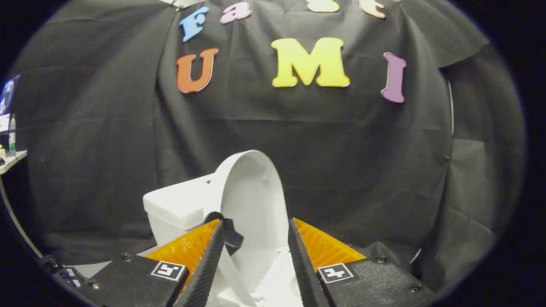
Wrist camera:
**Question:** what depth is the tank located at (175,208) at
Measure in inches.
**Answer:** 9.2 inches

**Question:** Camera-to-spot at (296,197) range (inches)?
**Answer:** 40.6 inches

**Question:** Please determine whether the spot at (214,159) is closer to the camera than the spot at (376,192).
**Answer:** no

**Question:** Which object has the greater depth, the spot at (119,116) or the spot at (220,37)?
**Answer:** the spot at (220,37)

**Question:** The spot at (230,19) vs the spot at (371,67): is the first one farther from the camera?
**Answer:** yes

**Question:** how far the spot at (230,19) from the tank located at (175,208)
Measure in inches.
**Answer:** 53.4 inches

